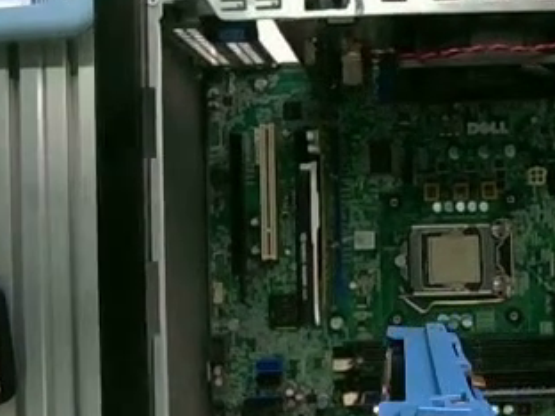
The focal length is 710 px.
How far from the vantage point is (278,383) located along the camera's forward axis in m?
0.45

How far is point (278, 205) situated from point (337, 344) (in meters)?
0.10

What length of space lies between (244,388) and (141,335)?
0.540ft

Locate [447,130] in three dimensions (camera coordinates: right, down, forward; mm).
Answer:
(108, -50, 442)

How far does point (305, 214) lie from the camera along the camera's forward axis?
38.7 centimetres

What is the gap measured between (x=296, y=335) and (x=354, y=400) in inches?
2.24

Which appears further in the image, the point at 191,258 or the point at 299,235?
the point at 191,258

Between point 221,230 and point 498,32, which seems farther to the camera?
point 221,230

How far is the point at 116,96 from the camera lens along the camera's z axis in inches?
12.40

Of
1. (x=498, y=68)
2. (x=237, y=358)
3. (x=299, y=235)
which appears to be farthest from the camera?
(x=237, y=358)

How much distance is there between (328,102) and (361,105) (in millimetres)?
22

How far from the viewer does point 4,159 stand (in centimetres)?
50.8

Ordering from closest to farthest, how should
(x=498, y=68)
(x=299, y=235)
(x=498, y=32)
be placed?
(x=498, y=32)
(x=498, y=68)
(x=299, y=235)

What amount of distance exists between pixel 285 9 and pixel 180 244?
0.513 ft

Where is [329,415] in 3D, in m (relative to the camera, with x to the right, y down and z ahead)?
(0.034, 0.132, 0.448)

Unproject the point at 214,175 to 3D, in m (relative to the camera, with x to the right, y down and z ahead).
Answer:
(-0.039, -0.021, 0.467)

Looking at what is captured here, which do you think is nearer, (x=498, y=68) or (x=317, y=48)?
(x=498, y=68)

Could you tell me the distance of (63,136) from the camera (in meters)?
0.50

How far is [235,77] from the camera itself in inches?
18.33

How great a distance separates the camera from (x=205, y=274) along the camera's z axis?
0.46m

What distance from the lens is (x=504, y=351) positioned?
427 mm

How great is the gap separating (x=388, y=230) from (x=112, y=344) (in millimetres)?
199

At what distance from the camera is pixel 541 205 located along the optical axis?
431mm
